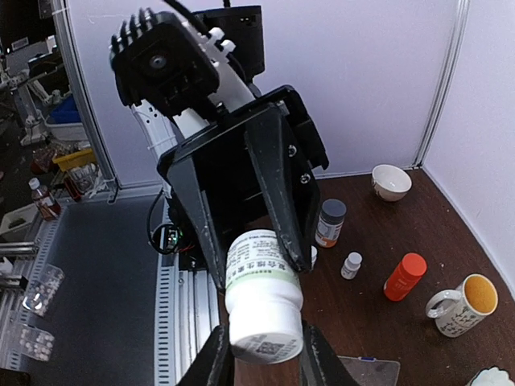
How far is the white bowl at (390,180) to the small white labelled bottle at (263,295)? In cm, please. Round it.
Best guess: 74 cm.

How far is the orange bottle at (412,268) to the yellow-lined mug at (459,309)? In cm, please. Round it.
Best guess: 12 cm.

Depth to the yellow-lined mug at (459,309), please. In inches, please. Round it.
About 15 in from the camera.

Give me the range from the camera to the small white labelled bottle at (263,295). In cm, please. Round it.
It's roughly 8 cm from the lens.

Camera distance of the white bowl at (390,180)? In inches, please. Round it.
Estimated at 28 in.

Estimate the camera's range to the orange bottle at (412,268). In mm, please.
It's roughly 430 mm from the lens.

